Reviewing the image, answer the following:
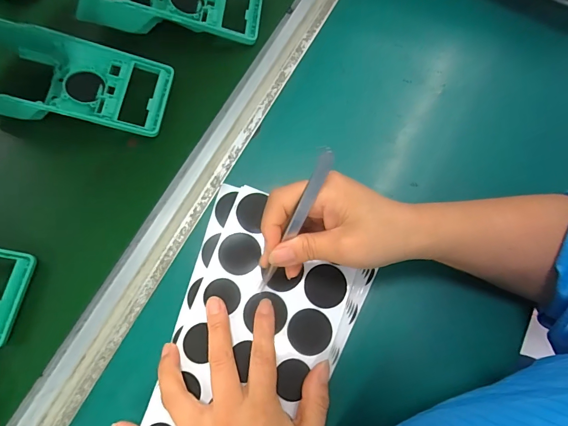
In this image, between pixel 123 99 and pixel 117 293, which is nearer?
pixel 117 293

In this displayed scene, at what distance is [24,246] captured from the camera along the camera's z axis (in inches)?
13.28

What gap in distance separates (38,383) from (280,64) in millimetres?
366

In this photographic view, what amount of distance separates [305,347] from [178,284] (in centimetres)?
12.6

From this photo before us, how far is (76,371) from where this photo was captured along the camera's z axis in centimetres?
29.9

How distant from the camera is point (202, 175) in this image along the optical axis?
0.346m

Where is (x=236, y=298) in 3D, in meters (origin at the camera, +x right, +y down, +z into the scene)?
(-0.038, 0.069, 0.289)

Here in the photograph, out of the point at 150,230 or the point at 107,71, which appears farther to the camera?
the point at 107,71

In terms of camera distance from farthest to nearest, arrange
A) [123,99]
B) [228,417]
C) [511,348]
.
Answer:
[123,99] → [511,348] → [228,417]

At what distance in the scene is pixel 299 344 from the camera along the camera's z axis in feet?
0.921

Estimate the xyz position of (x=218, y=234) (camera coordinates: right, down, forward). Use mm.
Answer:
(-55, 18, 304)

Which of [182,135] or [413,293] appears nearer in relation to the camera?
[413,293]

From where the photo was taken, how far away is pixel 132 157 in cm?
36.1

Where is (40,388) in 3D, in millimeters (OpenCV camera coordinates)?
(-198, 143, 300)

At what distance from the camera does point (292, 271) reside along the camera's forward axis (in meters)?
0.272

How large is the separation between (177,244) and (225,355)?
0.117 m

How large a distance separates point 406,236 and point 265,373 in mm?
139

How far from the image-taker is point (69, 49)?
0.367m

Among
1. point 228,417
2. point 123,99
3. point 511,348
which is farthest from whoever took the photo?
point 123,99

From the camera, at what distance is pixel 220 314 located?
278 mm

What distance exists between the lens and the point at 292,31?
0.391 metres

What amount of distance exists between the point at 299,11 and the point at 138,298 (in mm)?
344

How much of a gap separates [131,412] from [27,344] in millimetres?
113
